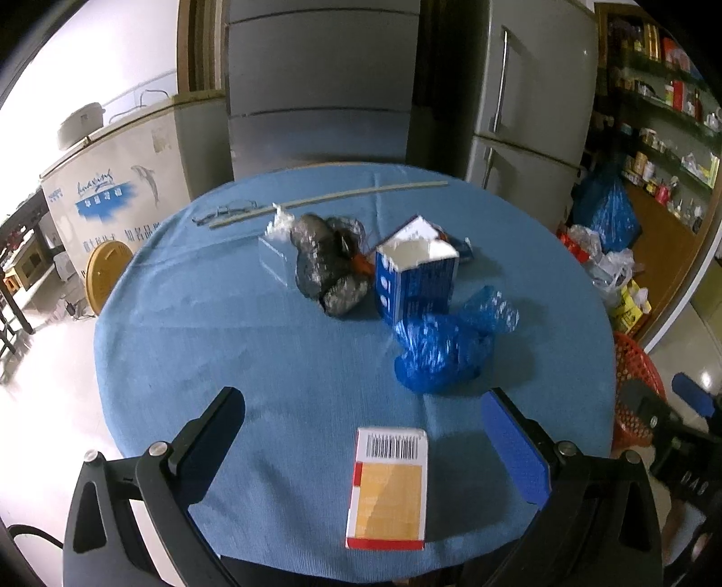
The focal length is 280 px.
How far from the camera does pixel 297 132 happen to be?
708mm

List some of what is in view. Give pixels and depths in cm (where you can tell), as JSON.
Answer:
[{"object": "dark crumpled bag", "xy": [324, 267], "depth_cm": 28.2}, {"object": "chest freezer", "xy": [117, 189]}, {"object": "round blue table", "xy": [225, 337], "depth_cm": 27.3}, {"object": "barcode", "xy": [392, 448], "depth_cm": 15.9}, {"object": "long thin stick", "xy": [330, 197], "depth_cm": 52.8}, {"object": "crumpled blue plastic bag", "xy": [446, 343], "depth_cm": 20.4}]

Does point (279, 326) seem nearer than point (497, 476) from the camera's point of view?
No

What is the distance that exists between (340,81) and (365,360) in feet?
2.555

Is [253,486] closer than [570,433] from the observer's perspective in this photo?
Yes

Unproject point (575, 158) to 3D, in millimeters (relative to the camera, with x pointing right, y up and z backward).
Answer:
(852, 601, -731)

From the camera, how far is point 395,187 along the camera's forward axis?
588mm

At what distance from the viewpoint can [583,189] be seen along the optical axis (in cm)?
103.3

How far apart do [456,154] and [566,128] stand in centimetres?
48.3

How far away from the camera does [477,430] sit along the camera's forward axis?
0.695 feet

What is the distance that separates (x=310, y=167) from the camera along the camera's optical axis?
2.266 ft

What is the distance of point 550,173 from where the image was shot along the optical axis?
79.0 cm

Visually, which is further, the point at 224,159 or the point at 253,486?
the point at 224,159

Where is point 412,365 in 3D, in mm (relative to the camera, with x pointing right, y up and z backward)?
(41, -45, -215)

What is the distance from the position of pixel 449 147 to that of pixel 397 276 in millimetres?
1095

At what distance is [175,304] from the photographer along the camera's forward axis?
1.001 ft

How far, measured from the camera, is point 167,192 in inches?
33.08

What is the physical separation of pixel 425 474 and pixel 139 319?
37.0cm
